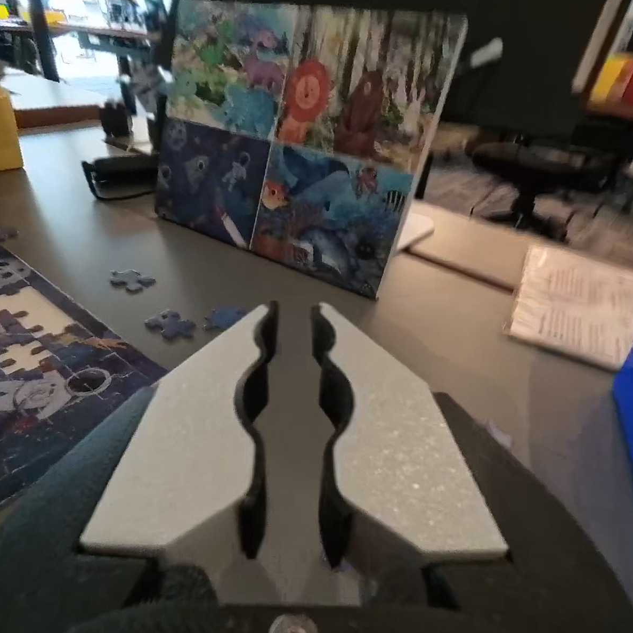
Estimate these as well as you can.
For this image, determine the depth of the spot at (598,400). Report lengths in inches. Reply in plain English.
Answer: 12.5 inches or so.
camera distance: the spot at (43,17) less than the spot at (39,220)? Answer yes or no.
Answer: no
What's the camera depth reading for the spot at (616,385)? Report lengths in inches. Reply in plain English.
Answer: It's about 12.7 inches away.
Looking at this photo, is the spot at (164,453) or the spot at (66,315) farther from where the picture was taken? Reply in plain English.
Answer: Farther: the spot at (66,315)
